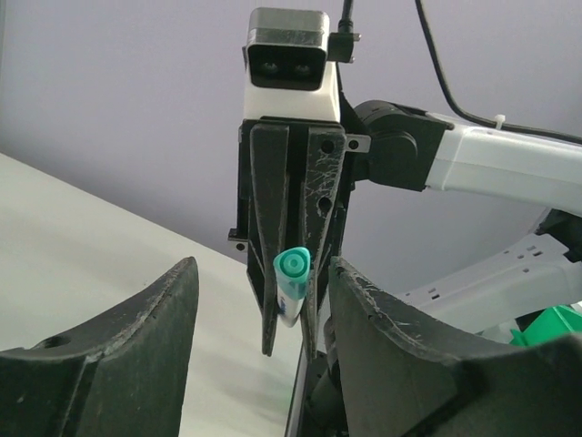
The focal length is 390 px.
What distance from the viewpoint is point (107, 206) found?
2.272ft

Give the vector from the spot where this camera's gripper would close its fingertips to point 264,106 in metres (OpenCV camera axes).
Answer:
(-0.005, -0.084, 0.078)

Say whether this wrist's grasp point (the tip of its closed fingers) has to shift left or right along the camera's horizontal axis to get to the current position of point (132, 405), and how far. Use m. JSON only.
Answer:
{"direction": "left", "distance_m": 0.021}

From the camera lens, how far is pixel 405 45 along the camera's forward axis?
611 mm

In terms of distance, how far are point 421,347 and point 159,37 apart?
711 mm

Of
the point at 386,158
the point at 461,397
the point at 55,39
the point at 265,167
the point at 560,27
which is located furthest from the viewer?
the point at 55,39

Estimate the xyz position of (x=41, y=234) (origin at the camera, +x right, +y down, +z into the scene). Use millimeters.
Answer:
(-372, 24, 556)

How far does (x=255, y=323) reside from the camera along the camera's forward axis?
1.907 feet

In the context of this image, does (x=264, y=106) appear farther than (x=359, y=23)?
No

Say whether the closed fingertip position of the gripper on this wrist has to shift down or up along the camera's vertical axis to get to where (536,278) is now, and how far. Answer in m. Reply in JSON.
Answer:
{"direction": "down", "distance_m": 0.037}

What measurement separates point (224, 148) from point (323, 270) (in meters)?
0.519

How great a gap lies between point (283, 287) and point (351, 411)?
1.87 inches

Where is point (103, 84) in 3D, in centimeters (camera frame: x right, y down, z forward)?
(-34.1, -24.3, 68.6)

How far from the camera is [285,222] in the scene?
21.9cm

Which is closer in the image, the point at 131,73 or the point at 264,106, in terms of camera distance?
the point at 264,106

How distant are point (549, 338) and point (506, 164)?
459 millimetres

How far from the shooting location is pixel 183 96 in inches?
26.73

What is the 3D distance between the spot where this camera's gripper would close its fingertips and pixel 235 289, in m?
0.504

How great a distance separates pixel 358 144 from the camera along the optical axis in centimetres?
23.8

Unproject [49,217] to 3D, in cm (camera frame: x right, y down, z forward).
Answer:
(-38.7, -0.2, 60.0)

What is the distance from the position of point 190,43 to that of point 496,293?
58.1cm

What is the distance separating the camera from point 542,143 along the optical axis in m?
0.325

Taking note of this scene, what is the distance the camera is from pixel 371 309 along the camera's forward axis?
0.311ft

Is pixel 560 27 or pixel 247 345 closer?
pixel 247 345

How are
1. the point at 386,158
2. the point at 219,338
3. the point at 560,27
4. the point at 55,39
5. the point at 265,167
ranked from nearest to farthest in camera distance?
the point at 265,167 < the point at 386,158 < the point at 219,338 < the point at 560,27 < the point at 55,39

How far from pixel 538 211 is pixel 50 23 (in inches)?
35.61

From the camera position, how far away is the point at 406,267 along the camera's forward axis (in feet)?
2.451
